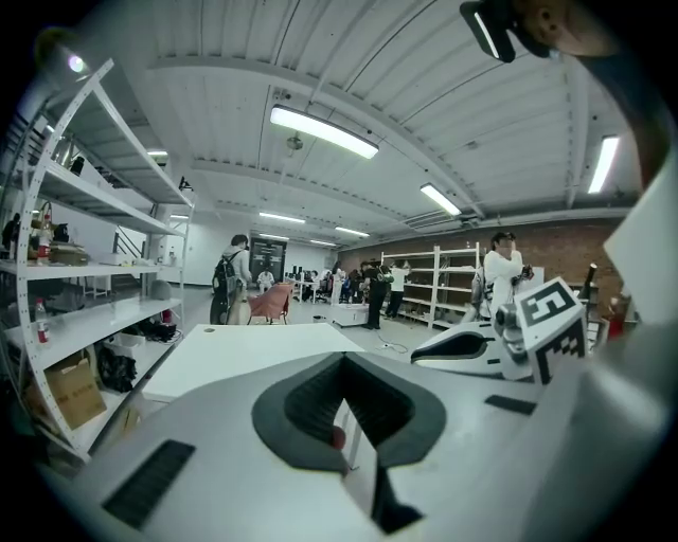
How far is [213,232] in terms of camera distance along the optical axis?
13.686 feet

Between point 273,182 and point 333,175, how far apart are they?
1154 millimetres

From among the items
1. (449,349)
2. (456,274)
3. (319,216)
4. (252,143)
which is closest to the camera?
(449,349)

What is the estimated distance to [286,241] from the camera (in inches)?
197.81

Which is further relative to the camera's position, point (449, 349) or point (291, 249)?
point (291, 249)

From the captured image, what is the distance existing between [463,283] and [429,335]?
169.7 cm

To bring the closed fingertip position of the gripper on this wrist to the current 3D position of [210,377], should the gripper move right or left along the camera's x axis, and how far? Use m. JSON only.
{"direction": "left", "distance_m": 0.427}

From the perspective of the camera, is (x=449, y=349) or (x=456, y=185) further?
(x=456, y=185)

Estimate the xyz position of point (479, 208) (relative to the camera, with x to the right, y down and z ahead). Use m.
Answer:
(3.004, -1.409, 2.684)

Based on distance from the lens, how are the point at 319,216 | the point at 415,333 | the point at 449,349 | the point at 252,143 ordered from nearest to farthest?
the point at 449,349, the point at 252,143, the point at 415,333, the point at 319,216

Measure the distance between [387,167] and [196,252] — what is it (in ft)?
18.56

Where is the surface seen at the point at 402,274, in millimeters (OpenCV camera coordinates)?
(1615, 55, 4072)

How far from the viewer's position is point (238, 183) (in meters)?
3.02

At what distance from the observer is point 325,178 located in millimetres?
2884

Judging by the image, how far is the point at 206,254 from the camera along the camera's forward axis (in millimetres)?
4115

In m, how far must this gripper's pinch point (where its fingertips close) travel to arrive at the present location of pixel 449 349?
0.16

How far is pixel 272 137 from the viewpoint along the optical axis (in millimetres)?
1782

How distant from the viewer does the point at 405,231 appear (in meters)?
4.72

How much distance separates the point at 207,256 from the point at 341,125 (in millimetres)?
5120

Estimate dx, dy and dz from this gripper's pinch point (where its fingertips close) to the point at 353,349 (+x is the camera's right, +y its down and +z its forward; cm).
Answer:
(5.1, 32.3, 62.0)

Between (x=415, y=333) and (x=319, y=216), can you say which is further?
(x=319, y=216)

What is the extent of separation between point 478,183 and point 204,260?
7156 millimetres

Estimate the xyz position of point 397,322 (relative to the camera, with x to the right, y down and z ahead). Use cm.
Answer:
(148.8, 130.9, 395.7)

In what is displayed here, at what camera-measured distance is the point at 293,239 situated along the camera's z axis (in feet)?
16.86

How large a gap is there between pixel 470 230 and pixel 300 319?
15.783ft

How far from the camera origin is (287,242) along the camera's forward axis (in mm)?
5039

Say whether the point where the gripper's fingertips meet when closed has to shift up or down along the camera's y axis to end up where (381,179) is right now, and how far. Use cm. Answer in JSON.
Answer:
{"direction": "up", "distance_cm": 182.2}
